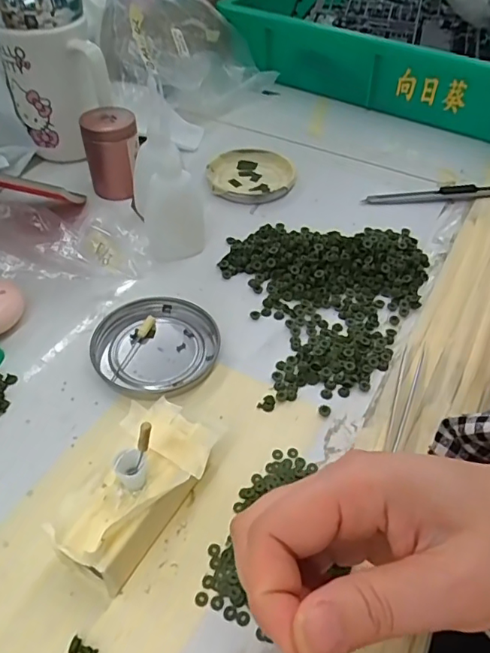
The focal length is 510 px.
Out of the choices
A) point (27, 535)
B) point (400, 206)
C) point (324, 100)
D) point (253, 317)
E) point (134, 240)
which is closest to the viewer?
point (27, 535)

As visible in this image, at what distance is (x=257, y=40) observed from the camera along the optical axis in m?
0.60

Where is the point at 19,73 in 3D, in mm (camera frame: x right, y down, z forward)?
(-189, -212, 433)

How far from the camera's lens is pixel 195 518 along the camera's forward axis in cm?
26.0

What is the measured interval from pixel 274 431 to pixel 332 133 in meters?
0.38

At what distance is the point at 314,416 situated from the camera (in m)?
0.30

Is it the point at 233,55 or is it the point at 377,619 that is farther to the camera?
the point at 233,55

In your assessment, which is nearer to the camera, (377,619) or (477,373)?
(377,619)

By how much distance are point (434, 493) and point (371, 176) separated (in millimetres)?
372

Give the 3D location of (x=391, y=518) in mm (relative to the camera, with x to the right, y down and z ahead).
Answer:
(50, 65, 174)

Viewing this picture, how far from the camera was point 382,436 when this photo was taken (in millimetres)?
294

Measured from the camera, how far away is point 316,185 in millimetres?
476

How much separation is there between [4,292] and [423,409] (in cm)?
27.4

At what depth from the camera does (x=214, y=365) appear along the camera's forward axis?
0.33m

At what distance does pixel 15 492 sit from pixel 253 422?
0.13 meters

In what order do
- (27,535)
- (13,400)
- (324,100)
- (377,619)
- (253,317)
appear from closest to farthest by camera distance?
1. (377,619)
2. (27,535)
3. (13,400)
4. (253,317)
5. (324,100)

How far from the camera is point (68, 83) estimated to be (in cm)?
43.2

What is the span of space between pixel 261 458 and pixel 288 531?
0.11 meters

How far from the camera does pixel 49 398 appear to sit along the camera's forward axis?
0.31 metres

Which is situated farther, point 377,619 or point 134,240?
point 134,240

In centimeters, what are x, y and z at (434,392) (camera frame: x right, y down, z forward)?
(11.6, 4.0, 31.2)

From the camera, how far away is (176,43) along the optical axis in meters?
0.56

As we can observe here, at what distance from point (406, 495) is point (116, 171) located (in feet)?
1.21
